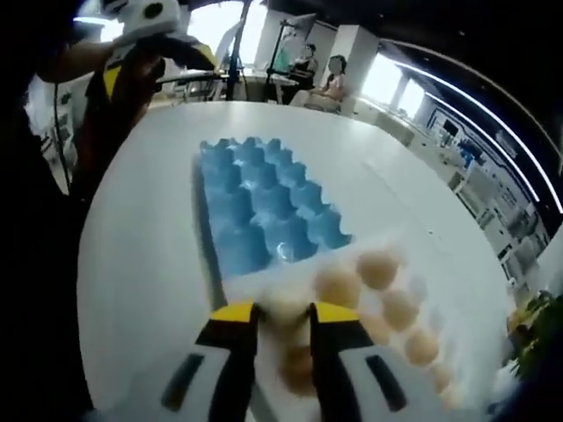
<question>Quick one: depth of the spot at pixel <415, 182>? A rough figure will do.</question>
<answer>About 0.46 m from the camera.</answer>
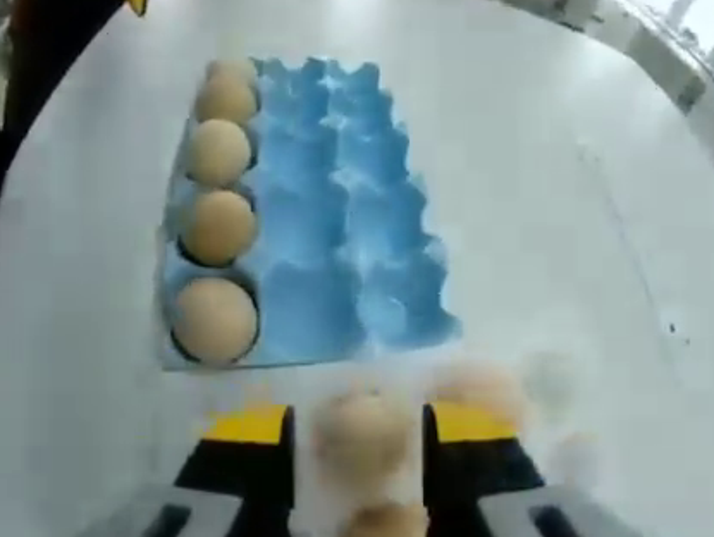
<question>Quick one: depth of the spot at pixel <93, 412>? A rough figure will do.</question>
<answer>About 0.14 m from the camera.</answer>
